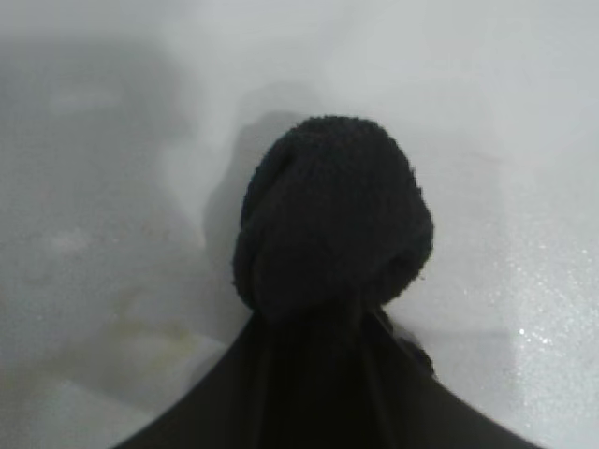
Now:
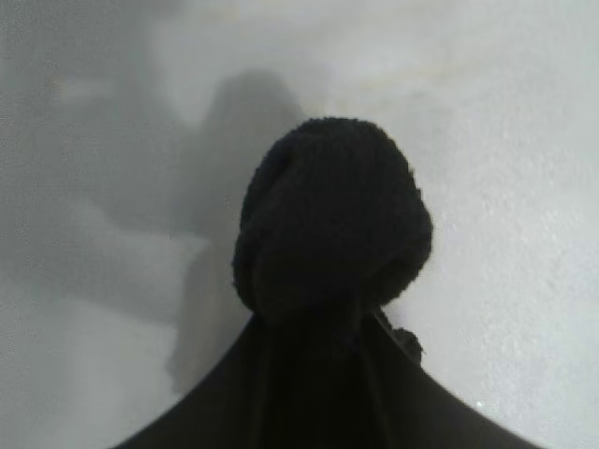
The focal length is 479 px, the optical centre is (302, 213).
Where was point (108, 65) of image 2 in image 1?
out of view
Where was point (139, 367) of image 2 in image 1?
out of view
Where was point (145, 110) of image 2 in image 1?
out of view
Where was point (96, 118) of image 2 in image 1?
out of view
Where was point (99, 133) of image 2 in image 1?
out of view
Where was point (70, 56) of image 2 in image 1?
out of view
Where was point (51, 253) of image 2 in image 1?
out of view
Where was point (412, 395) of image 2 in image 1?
on the gripper
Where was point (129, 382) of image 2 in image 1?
out of view
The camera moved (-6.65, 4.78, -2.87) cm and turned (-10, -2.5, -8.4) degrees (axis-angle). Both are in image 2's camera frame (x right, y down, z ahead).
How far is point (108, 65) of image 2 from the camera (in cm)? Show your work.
Same point in image 1: out of view, so can't triangulate
Estimated depth: about 17.8 cm
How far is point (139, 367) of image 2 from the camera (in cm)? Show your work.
Same point in image 1: out of view, so can't triangulate
Estimated depth: about 19.1 cm
